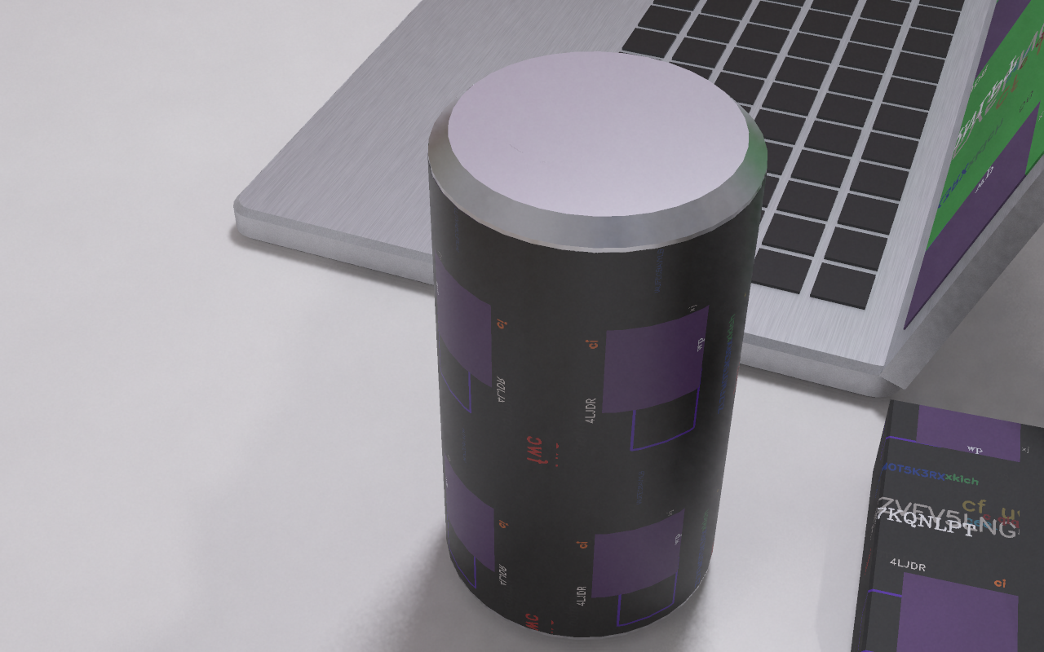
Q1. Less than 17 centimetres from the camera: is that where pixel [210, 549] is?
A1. No

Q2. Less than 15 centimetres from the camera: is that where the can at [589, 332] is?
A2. No

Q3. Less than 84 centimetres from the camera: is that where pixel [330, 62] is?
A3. Yes

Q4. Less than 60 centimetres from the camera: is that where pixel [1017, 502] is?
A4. Yes

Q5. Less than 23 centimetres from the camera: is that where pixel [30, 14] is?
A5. No

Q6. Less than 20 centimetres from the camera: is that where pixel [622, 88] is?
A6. No

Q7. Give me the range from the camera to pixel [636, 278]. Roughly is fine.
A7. 25 centimetres

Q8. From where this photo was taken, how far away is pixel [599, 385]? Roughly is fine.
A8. 27 centimetres

